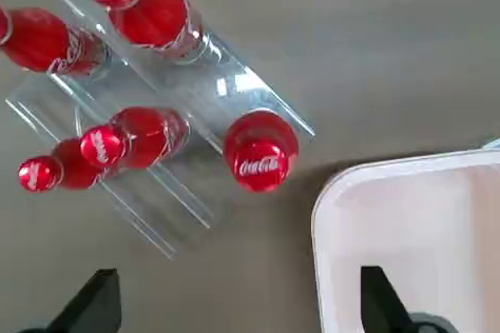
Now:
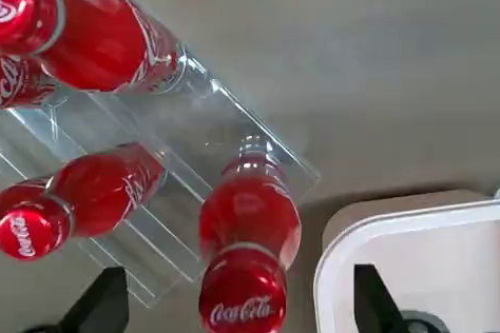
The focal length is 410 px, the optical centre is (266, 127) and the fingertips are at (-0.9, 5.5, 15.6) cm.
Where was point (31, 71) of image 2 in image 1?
[86, 45]
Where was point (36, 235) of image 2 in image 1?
[109, 147]
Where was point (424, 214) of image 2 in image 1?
[406, 162]
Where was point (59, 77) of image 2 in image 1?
[128, 33]
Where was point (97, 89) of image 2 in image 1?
[152, 44]
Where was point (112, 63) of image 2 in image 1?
[164, 25]
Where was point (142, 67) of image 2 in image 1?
[183, 31]
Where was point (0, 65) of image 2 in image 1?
[68, 37]
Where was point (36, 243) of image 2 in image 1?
[109, 153]
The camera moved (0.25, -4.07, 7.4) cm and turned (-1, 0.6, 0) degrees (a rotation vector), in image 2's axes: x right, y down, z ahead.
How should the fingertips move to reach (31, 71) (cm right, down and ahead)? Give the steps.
In image 1: (86, 45)
Lens distortion: small
Corrected for the turn = (86, 45) rotated by (1, -0.6, 0) degrees = (80, 37)
Parallax in x = 80 - 31 = 49 px
Pixels from centre = 80 - 266 = -186 px
Depth = (focal length * move right - pixels from centre * move ahead) / parallax = (410 * 0.25 - (-186) * 7.4) / 49 = (102.5 - (-1376.4)) / 49 = 1478.9 / 49 = 30.2 cm
Right of the camera ≈ -17.5 cm
Down from the camera ≈ -4.2 cm
From the fingertips = (right, down, depth) - fingertips = (-17.5, -4.2, 30.2) - (-0.9, 5.5, 15.6) = (-16.6, -9.7, 14.6) cm
Between the fingers? no
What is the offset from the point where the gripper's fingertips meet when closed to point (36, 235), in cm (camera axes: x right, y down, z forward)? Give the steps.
In image 1: (109, 147)
Lens distortion: small
Corrected for the turn = (109, 147) rotated by (1, -0.6, 0) degrees = (104, 140)
Parallax in y = 140 - 235 = -95 px
Pixels from centre = 140 - 127 = 13 px
Depth = (focal length * move down - pixels from centre * move ahead) / parallax = (410 * (-4.07) - 13 * 7.4) / (-95) = (-1668.7 - 96.2) / (-95) = -1764.9 / (-95) = 18.6 cm
Right of the camera = (x - centre x) * depth / focal length = (36 - 266) * 18.6 / 410 = -10.4 cm
Down from the camera = (y - centre y) * depth / focal length = (235 - 127) * 18.6 / 410 = 4.9 cm
From the fingertips = (right, down, depth) - fingertips = (-10.4, 4.9, 18.6) - (-0.9, 5.5, 15.6) = (-9.5, -0.6, 3.0) cm
Between the fingers? no
